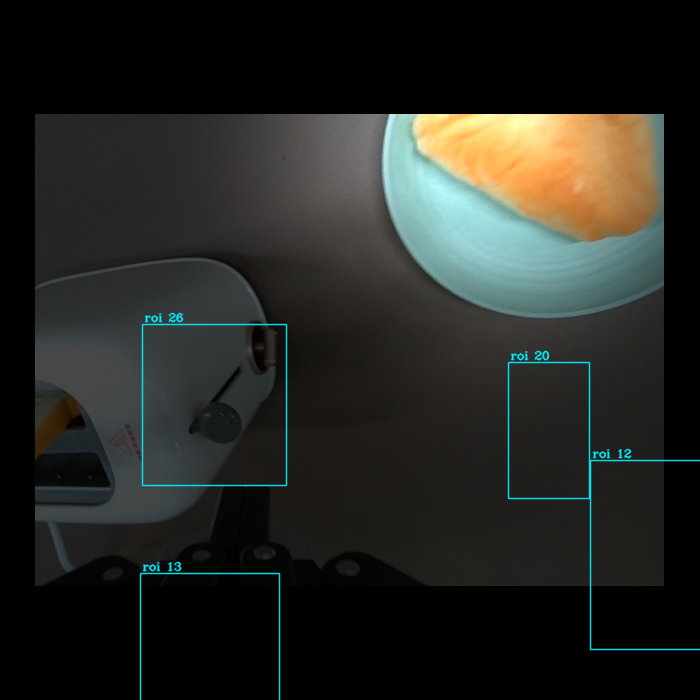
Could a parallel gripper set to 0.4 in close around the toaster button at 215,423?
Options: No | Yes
No
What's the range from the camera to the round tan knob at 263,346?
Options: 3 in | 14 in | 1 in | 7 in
14 in
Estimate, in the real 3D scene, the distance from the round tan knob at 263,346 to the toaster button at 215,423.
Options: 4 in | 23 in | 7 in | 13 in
4 in
